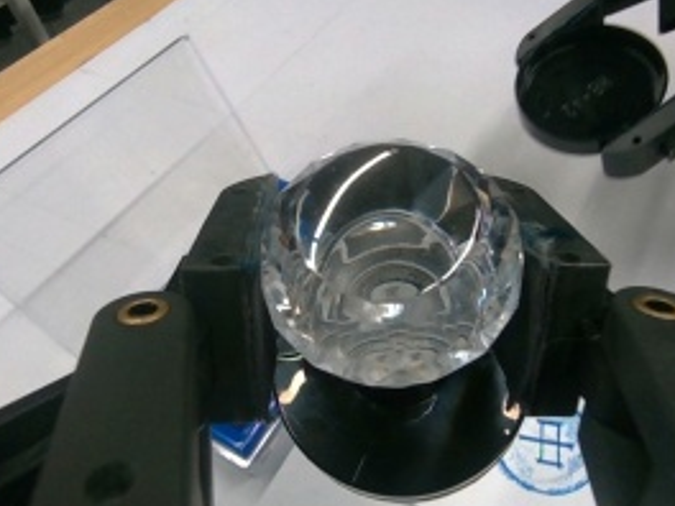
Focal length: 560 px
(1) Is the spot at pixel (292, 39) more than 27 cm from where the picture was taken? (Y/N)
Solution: Y.
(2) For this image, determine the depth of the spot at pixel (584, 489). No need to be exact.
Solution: The camera is 20 cm from the spot at pixel (584, 489).
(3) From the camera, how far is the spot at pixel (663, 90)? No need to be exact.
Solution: The depth is 20 cm.
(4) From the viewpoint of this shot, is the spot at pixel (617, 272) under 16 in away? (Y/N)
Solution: Y.
